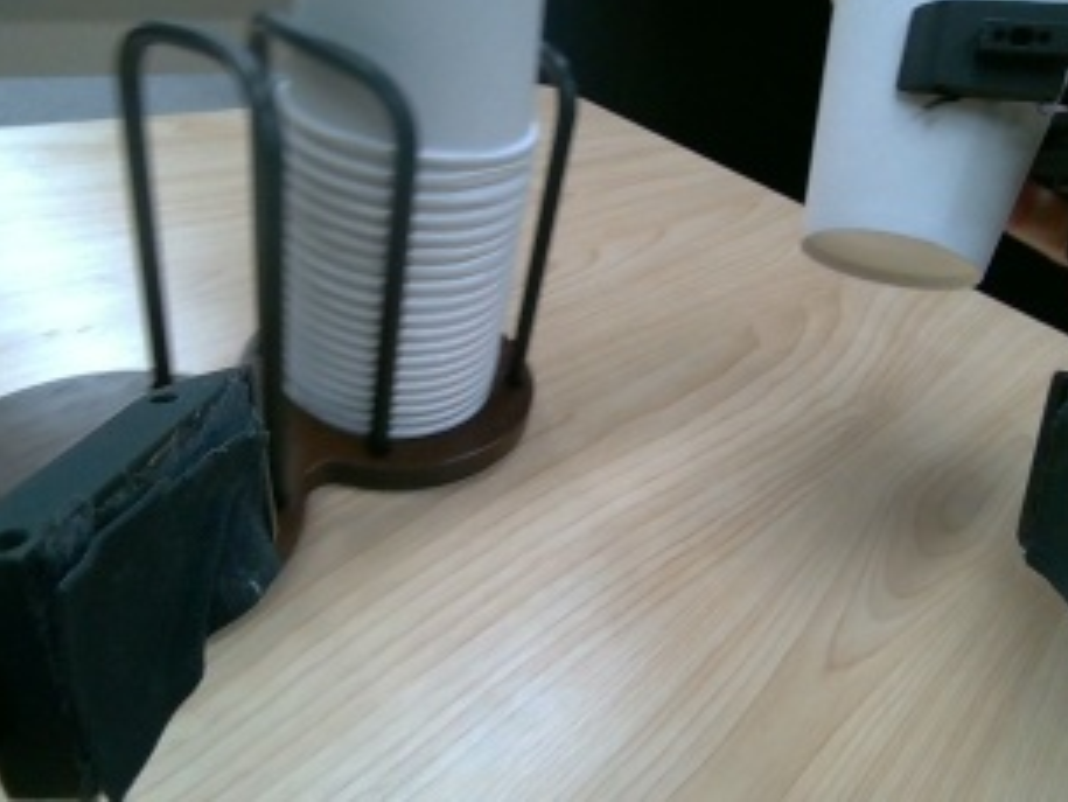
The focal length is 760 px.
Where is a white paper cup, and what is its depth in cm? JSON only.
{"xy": [919, 162], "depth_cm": 20.6}
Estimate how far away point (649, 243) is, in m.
0.454
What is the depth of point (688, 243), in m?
0.466
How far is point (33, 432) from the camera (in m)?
0.223
